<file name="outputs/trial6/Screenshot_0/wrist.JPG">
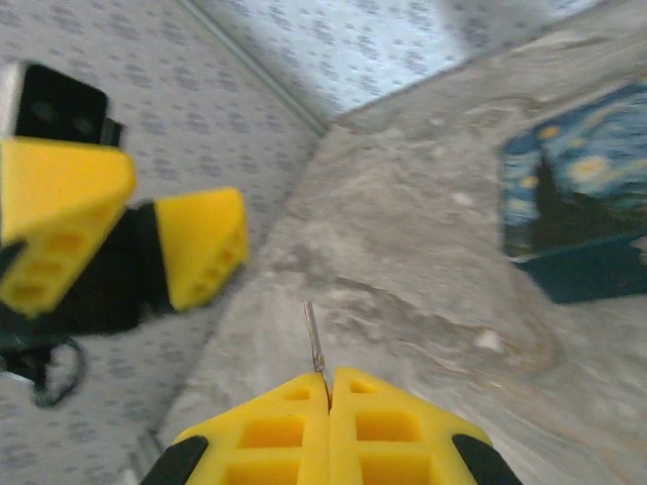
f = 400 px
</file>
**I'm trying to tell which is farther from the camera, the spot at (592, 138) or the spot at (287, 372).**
the spot at (287, 372)

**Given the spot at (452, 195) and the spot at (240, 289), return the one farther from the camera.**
the spot at (240, 289)

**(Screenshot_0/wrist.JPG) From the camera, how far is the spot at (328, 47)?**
72.8 cm

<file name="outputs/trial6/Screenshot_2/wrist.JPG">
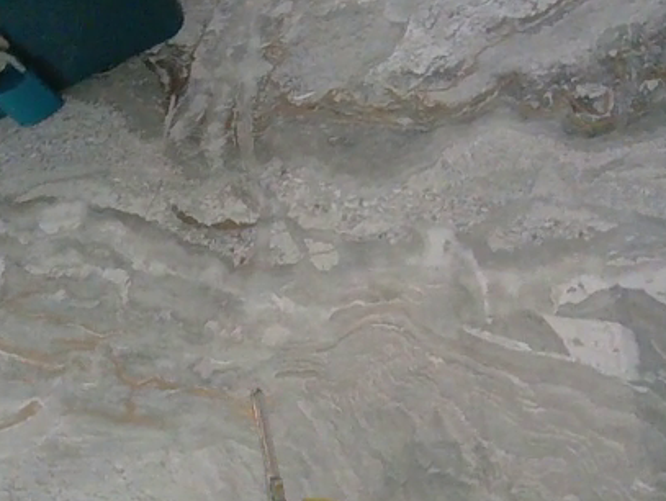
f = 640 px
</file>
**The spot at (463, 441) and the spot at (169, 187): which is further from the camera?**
the spot at (169, 187)

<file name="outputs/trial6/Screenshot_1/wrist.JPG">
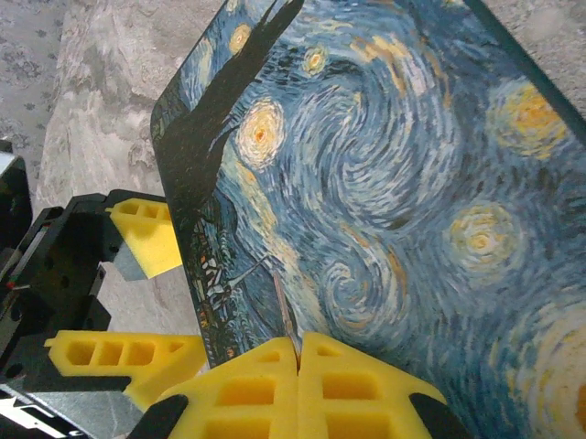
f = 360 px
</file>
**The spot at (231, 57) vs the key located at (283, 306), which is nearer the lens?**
the key located at (283, 306)

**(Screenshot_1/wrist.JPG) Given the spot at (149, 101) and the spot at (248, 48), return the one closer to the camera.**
the spot at (248, 48)

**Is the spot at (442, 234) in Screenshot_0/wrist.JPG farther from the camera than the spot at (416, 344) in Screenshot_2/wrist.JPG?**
yep

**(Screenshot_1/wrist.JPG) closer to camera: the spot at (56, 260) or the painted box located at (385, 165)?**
the painted box located at (385, 165)

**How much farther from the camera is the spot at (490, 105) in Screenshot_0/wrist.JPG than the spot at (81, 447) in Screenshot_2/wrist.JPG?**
25.4 cm

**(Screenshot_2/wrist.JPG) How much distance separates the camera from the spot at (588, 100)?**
27.4 cm

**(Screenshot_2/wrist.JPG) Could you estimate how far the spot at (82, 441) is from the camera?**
25.4 cm

